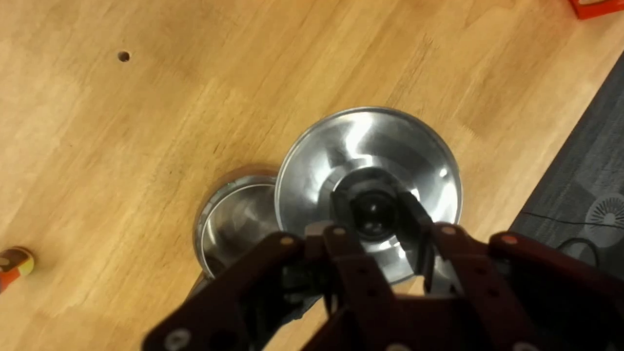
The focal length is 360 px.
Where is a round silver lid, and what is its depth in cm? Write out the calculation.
Location: (367, 137)
Opposite edges: (278, 175), (455, 161)
Apparent span = sqrt((455 - 278)^2 + (175 - 161)^2) = 178 px
Physical span ≈ 8.9 cm
Distance = focal length * physical span / apparent span = 360 * 8.9 / 178 = 18.0 cm
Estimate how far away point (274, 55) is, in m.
0.340
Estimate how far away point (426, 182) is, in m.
0.178
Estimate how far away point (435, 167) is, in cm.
17.7
